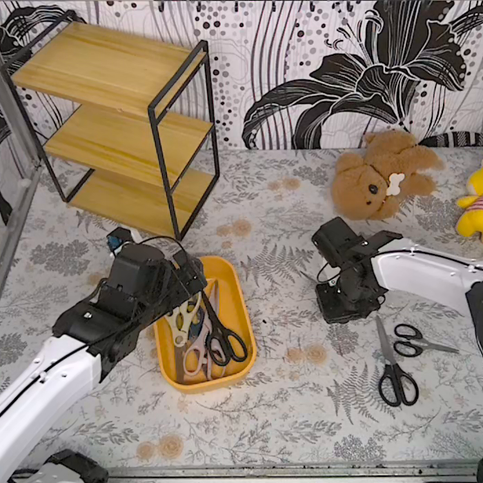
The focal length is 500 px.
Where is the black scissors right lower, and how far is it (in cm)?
(396, 386), 87.3 cm
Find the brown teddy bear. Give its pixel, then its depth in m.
(370, 185), 1.035 m
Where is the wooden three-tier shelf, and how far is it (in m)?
(116, 114), 0.817 m
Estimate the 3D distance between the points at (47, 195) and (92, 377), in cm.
70.0
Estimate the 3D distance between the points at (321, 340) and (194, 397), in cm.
24.9
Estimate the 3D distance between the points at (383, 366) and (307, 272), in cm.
23.0
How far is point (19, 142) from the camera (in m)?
1.204
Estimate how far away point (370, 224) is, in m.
1.096
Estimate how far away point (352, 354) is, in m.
0.912
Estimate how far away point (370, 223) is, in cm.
109.6
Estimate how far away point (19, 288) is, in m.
1.011
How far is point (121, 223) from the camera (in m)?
1.098
